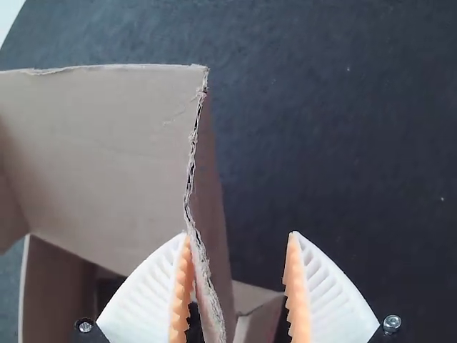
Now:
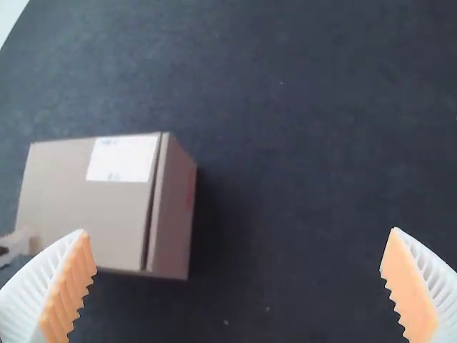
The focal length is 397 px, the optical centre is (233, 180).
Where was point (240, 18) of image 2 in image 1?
[390, 45]
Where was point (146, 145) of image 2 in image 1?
out of view
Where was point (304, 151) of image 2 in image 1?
[444, 321]
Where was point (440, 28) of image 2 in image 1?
out of view
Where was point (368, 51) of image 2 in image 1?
out of view
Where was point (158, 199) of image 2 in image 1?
out of view
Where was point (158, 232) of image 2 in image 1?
out of view
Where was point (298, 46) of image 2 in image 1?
out of view
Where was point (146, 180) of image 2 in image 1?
out of view
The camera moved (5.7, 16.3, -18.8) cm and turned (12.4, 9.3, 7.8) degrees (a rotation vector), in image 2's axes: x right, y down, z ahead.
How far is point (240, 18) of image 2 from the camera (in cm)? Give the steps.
Match in image 1: (390, 45)
Lens distortion: too large to triangulate
Depth ≈ 49.9 cm
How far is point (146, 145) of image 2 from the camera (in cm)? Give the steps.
Match in image 1: out of view, so can't triangulate
Depth ≈ 35.2 cm
